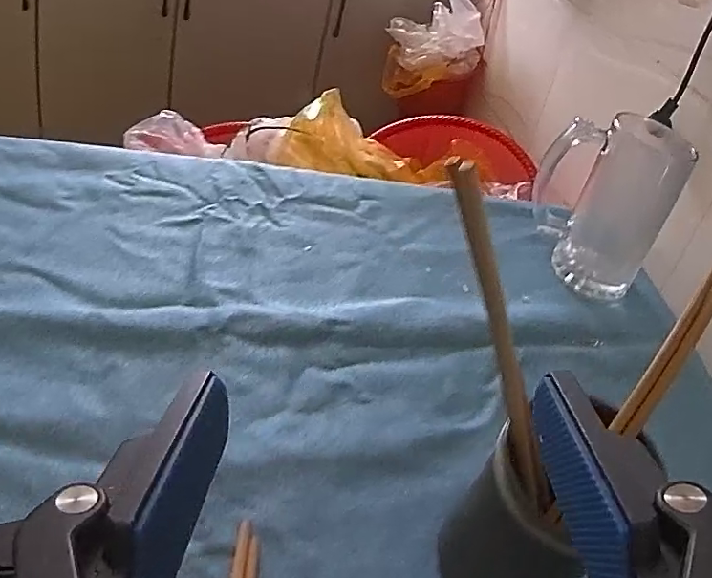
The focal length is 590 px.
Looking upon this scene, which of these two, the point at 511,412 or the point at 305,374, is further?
the point at 305,374

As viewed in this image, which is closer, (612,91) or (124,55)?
(612,91)

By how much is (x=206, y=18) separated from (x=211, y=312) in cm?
112.5

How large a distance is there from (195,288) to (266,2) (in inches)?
42.97

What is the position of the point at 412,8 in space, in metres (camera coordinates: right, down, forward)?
(0.132, -0.673, 1.295)

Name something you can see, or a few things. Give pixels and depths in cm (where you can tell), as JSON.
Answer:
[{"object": "clear glass mug", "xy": [616, 203]}, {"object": "blue cloth", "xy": [99, 317], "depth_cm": 35.7}, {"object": "dark cylindrical utensil holder", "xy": [506, 543], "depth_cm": 22.7}]

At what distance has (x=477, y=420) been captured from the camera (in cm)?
36.3

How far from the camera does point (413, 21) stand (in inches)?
51.78

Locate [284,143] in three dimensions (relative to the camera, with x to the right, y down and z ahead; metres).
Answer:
(-0.104, -0.207, 0.822)

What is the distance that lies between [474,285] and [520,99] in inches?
28.24

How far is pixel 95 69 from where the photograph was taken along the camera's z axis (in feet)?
4.269

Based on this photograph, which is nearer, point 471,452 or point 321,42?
point 471,452

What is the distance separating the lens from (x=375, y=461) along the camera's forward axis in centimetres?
32.7

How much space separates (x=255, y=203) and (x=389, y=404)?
0.217 meters

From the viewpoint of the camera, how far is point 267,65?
1360 millimetres

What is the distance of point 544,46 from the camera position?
0.959 metres

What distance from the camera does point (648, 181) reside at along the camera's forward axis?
16.61 inches

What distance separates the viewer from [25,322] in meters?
0.335
